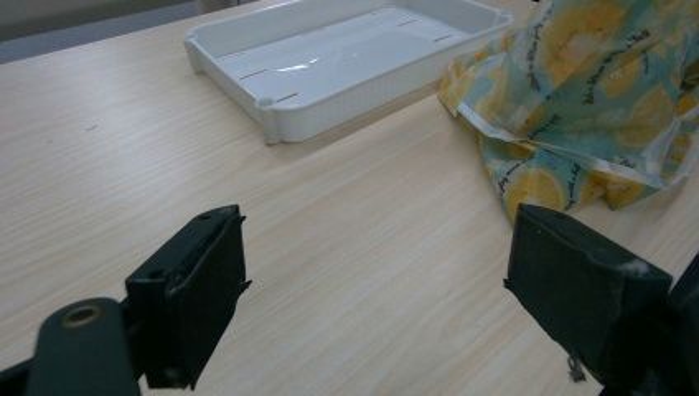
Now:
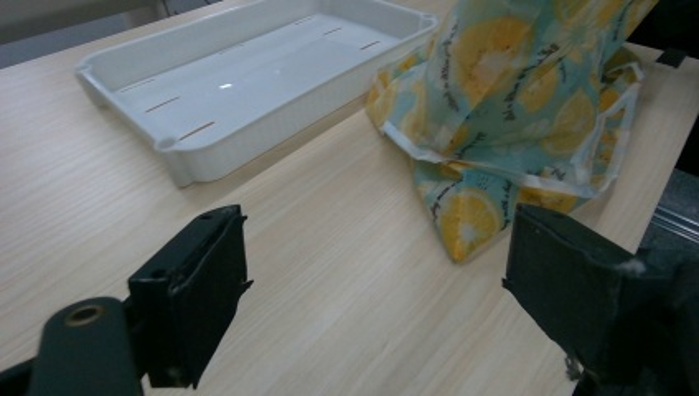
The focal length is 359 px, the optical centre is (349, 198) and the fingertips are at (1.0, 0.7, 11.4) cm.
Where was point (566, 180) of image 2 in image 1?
[636, 169]
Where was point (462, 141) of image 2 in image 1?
[536, 122]
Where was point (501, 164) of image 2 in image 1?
[573, 148]
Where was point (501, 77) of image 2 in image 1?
[588, 58]
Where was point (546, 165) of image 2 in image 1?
[616, 155]
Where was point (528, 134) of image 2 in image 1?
[602, 122]
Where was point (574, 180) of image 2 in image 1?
[644, 171]
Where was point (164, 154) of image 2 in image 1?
[261, 112]
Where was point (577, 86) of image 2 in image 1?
[658, 80]
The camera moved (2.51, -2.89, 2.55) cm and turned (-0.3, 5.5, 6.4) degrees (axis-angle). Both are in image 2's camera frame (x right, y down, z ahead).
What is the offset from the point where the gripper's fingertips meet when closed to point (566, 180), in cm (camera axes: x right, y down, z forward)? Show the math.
Match in image 1: (636, 169)
Lens distortion: small
With the camera's turn undone = (636, 169) rotated by (0.3, -5.5, -6.4) degrees = (579, 141)
Disparity in y = 141 − 180 = -39 px
Pixels from centre = 141 − 198 = -57 px
Depth = (focal length × move down − pixels from centre × move ahead) / disparity = (359 × (-2.89) − (-57) × 2.55) / (-39) = (-1037.51 − (-145.35)) / (-39) = -892.16 / (-39) = 22.9 cm
Right of the camera = (x − centre x) × depth / focal length = (566 − 349) × 22.9 / 359 = 13.8 cm
Down from the camera = (y − centre y) × depth / focal length = (180 − 198) × 22.9 / 359 = -1.1 cm
From the fingertips = (right, down, depth) − fingertips = (13.8, -1.1, 22.9) − (1.0, 0.7, 11.4) = (12.8, -1.8, 11.5) cm
Between the fingers? no
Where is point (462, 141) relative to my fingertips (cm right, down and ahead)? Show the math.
Match in image 1: (536, 122)
Lens distortion: small
With the camera's turn undone = (536, 122) rotated by (0.3, -5.5, -6.4) degrees = (485, 106)
Disparity in y = 106 − 141 = -35 px
Pixels from centre = 106 − 198 = -92 px
Depth = (focal length × move down − pixels from centre × move ahead) / disparity = (359 × (-2.89) − (-92) × 2.55) / (-35) = (-1037.51 − (-234.6)) / (-35) = -802.91 / (-35) = 22.9 cm
Right of the camera = (x − centre x) × depth / focal length = (462 − 349) × 22.9 / 359 = 7.2 cm
Down from the camera = (y − centre y) × depth / focal length = (141 − 198) × 22.9 / 359 = -3.6 cm
From the fingertips = (right, down, depth) − fingertips = (7.2, -3.6, 22.9) − (1.0, 0.7, 11.4) = (6.2, -4.3, 11.5) cm
Between the fingers? no
